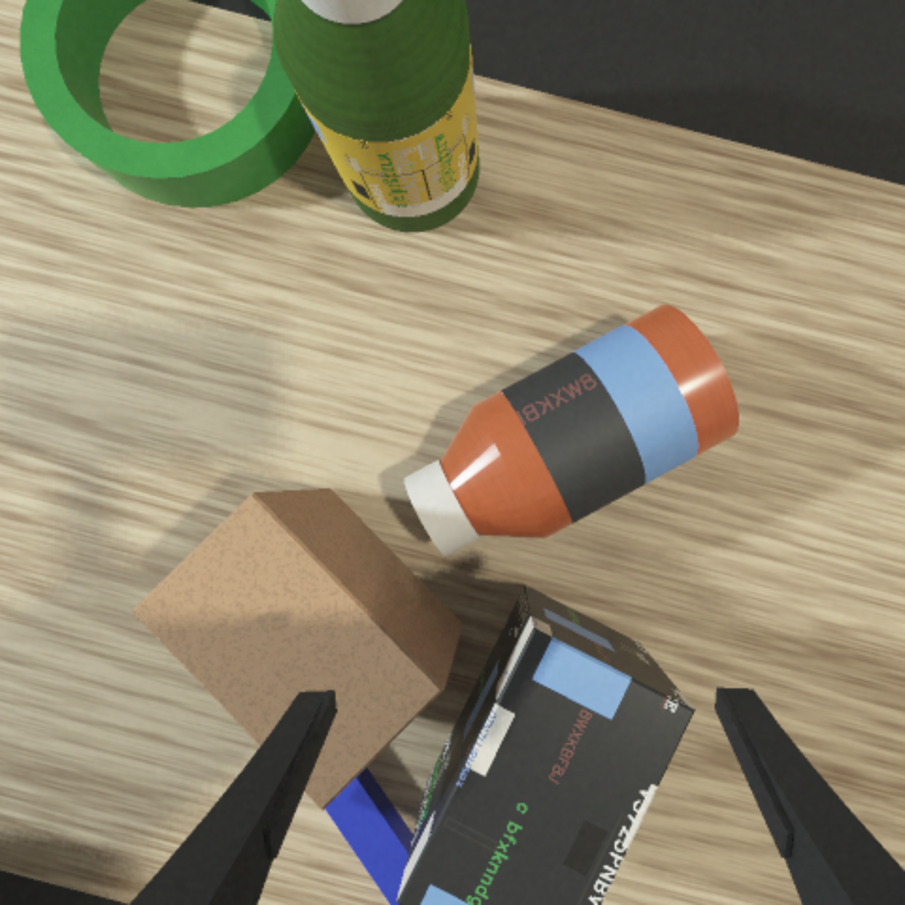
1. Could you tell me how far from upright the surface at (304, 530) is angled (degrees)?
1
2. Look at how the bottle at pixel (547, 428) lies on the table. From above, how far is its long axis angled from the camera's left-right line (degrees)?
28
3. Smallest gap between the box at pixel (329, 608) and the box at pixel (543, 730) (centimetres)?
1.4
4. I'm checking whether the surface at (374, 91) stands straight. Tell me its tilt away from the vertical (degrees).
31
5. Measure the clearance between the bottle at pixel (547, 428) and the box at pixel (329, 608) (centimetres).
1.7
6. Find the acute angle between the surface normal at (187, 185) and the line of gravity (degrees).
89
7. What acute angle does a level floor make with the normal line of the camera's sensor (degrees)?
85
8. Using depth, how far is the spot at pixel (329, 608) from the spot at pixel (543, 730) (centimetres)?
6.5
